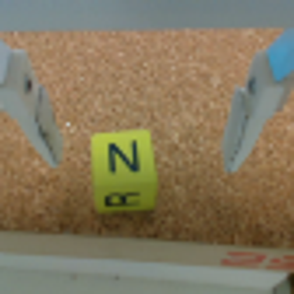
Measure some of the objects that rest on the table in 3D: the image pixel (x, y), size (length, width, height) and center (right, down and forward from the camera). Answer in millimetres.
1. yellow letter cube: [124, 169], [37, 35, 37], [-14, 16, 221] mm

